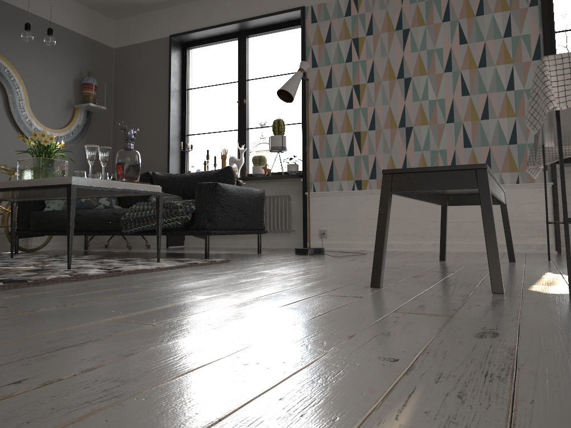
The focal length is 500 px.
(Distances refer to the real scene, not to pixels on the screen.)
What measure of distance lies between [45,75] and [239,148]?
2341 mm

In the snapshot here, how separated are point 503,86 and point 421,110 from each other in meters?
0.74

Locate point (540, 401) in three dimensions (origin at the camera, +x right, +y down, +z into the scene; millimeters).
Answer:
(336, 246, 675)

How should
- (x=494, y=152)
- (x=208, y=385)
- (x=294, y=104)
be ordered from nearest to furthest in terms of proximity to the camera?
(x=208, y=385)
(x=494, y=152)
(x=294, y=104)

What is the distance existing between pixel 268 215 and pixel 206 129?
39.0 metres

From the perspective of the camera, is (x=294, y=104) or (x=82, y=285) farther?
(x=294, y=104)

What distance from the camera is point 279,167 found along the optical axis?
40.1m

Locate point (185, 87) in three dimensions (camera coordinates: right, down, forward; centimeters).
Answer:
(-126, -159, 621)

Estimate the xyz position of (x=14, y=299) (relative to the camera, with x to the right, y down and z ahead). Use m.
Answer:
(-0.89, 0.28, 1.67)

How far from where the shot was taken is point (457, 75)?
4591mm

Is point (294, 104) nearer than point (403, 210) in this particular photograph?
No

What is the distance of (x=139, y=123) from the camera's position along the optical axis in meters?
6.27

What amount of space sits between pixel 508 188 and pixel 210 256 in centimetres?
265

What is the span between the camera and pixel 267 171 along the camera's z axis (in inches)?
217

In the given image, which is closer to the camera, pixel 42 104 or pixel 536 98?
pixel 536 98

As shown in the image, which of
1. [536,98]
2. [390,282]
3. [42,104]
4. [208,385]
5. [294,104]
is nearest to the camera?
[208,385]

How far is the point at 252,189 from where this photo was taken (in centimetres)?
439

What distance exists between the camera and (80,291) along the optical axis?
1864 mm

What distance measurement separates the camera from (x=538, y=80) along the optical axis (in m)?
1.59

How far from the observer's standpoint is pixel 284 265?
10.1 ft

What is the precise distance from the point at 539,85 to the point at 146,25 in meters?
5.72

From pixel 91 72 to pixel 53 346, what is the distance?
225 inches

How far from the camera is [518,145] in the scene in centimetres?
436
